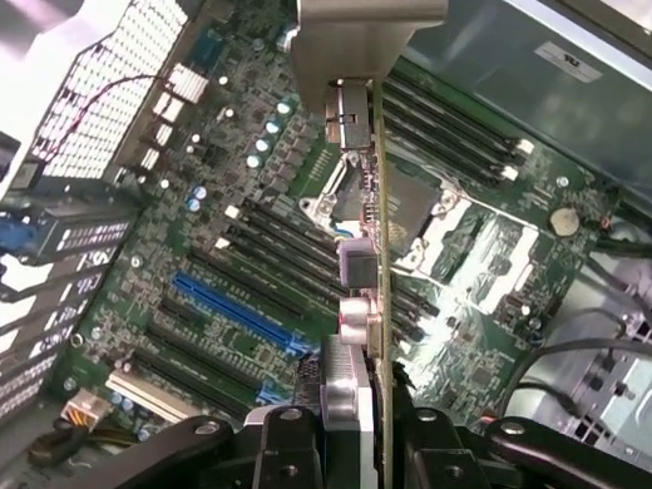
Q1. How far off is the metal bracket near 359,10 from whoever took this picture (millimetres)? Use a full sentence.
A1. The z-distance from the camera to the metal bracket near 359,10 is 86 millimetres.

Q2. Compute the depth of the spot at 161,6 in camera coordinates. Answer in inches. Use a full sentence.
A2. In camera coordinates, the spot at 161,6 has a depth of 9.9 inches.

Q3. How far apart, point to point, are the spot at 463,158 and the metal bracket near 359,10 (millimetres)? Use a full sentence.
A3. A string stretched from the spot at 463,158 to the metal bracket near 359,10 would measure 263 millimetres.

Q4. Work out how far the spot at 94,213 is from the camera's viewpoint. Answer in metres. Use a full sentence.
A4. In this image, the depth of the spot at 94,213 is roughly 0.272 metres.

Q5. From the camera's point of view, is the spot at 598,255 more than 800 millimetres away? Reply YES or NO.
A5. NO

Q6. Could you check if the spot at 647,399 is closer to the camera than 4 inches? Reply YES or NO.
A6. NO

